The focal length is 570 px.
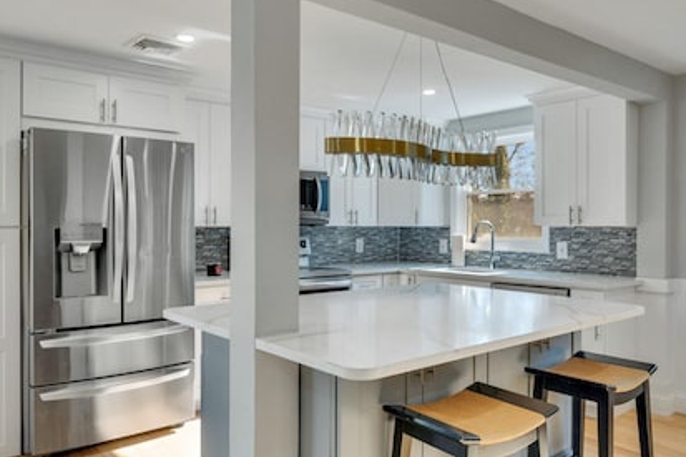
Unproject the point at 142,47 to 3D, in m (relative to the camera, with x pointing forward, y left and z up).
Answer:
(3.34, 1.16, 1.05)

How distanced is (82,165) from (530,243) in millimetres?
3579

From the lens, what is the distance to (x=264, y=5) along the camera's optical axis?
1.86m

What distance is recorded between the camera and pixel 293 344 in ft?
5.82

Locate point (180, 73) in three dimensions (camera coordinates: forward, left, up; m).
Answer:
(3.87, 1.09, 1.04)

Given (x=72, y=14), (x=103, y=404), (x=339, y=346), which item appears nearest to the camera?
(x=339, y=346)

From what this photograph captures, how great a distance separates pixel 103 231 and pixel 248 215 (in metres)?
1.85

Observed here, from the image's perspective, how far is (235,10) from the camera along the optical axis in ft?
6.29

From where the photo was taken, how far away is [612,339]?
3.90 meters

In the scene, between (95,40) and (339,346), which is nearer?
(339,346)

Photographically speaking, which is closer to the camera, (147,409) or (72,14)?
(72,14)

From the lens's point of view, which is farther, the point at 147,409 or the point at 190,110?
the point at 190,110

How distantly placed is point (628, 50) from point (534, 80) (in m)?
0.73

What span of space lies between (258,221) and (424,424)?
0.83 m

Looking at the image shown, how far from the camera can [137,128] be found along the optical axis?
3.73 m

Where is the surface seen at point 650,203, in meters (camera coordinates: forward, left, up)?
(4.03, -2.16, 0.17)

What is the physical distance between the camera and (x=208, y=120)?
4.33 metres

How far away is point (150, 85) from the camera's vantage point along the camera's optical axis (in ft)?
12.4

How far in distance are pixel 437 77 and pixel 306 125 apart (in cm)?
133

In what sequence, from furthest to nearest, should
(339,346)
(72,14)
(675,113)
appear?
(675,113)
(72,14)
(339,346)

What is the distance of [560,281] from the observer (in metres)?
3.88

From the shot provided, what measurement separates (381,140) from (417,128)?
0.74 feet

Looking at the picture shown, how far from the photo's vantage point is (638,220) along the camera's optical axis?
13.4 ft
